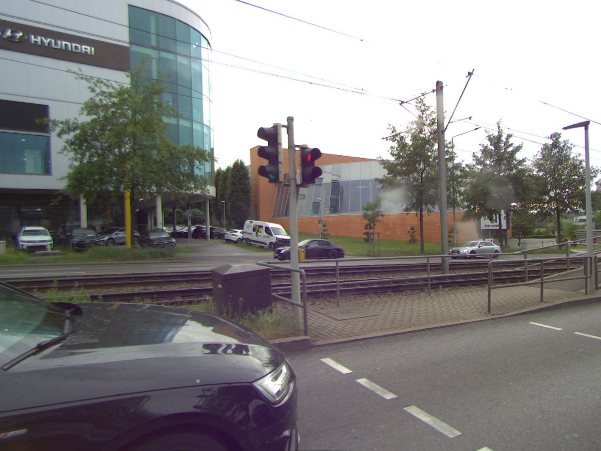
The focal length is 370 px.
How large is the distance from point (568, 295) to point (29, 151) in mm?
34365

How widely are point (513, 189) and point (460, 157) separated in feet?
35.3

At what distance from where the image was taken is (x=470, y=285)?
32.6 feet

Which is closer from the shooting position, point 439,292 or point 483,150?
point 439,292

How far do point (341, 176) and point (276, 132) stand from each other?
4816 cm

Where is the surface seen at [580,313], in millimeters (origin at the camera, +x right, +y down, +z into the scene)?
(5258, 1582, 6654)

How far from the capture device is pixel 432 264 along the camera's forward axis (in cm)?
1781

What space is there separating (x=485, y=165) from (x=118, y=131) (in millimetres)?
35970

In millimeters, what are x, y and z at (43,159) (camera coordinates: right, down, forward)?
(-19547, -4844, 29460)

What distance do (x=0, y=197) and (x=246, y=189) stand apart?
30866mm

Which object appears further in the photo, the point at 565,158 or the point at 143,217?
the point at 143,217

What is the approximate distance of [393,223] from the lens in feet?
161

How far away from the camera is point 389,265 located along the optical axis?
1645 cm

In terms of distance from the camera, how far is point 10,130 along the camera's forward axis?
28334 millimetres

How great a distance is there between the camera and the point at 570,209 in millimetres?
47133

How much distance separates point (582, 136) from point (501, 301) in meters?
4.82

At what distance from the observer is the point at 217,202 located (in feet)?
219

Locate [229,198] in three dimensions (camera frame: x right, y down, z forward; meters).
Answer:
(-10.92, -4.07, 58.27)

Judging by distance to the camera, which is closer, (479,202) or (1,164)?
(1,164)

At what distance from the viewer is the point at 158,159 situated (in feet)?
75.9

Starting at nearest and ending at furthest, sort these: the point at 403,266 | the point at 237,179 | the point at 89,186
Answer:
the point at 403,266
the point at 89,186
the point at 237,179

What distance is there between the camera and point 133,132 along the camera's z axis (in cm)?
2097

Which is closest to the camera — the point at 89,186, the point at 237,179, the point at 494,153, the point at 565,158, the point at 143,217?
the point at 89,186
